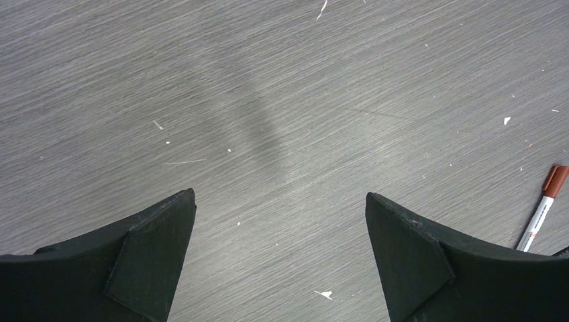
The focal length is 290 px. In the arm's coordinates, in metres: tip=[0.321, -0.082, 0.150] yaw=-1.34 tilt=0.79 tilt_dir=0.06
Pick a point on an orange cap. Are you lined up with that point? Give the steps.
Orange cap: pixel (559, 171)
Going straight down, the gripper lands at: (258, 167)
Error right in the picture ≈ 0.354 m
Error up in the picture ≈ -0.012 m
Picture right, in the arm's axes = (cos(yaw), sin(yaw)) = (cos(-1.34), sin(-1.34)) = (0.229, -0.973)
Picture up, in the arm's axes = (-sin(yaw), cos(yaw)) = (0.973, 0.229)
Move = error right · picture right + error up · picture up = 0.354 · (0.229, -0.973) + (-0.012) · (0.973, 0.229) = (0.069, -0.347) m
Goal = tip + move = (0.321, -0.082) + (0.069, -0.347) = (0.390, -0.429) m
Length of the move = √(0.069² + (-0.347)²) = 0.354 m
Lined up (within 0.02 m)? 0.354 ≥ 0.02, so no
